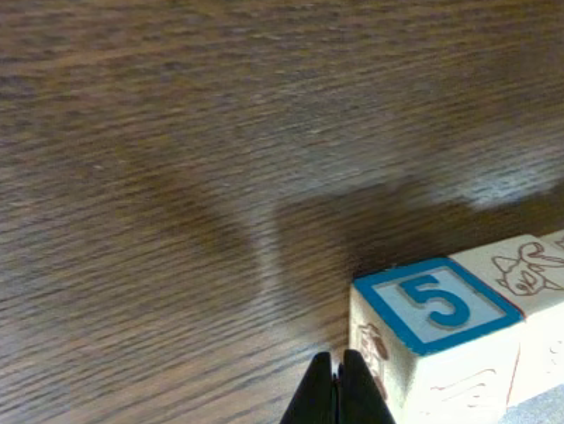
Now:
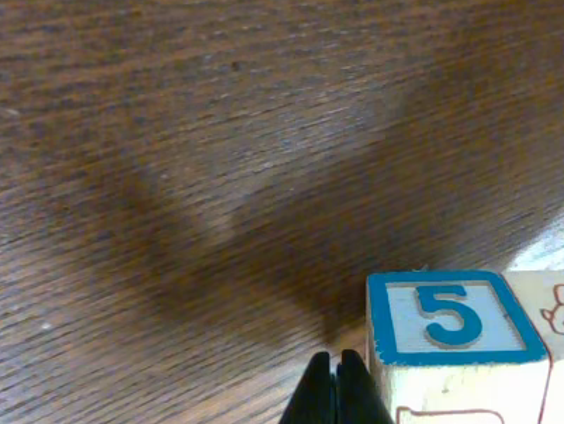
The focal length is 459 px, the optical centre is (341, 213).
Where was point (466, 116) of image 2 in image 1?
[406, 122]
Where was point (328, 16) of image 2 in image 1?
[262, 22]
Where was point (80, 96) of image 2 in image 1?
[15, 89]
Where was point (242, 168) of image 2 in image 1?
[177, 162]
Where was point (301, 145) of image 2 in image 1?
[236, 143]
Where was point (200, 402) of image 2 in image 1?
[136, 381]
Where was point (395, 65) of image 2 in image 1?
[332, 71]
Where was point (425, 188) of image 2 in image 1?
[364, 189]
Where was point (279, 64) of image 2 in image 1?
[213, 65]
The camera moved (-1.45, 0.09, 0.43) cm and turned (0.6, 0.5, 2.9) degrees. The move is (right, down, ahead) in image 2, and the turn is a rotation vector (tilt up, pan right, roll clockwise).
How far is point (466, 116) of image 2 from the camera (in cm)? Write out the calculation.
Match in image 1: (406, 122)
Lens distortion: small
Corrected for the turn = (406, 122) rotated by (-0.6, -0.5, -2.9) degrees = (397, 124)
Shift in x = 397 - 466 = -69 px
Pixels from centre = 397 - 341 = 56 px
Depth = (focal length × move right - pixels from centre × move ahead) / shift = (459 × (-1.45) - 56 × 0.43) / (-69) = (-665.55 - 24.08) / (-69) = -689.63 / (-69) = 10.0 cm
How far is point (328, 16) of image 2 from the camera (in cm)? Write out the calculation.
Match in image 1: (262, 22)
Lens distortion: small
Corrected for the turn = (262, 22) rotated by (-0.6, -0.5, -2.9) degrees = (249, 32)
Shift in x = 249 - 328 = -79 px
Pixels from centre = 249 - 341 = -92 px
Depth = (focal length × move right - pixels from centre × move ahead) / shift = (459 × (-1.45) - (-92) × 0.43) / (-79) = (-665.55 - (-39.56)) / (-79) = -625.99 / (-79) = 7.9 cm
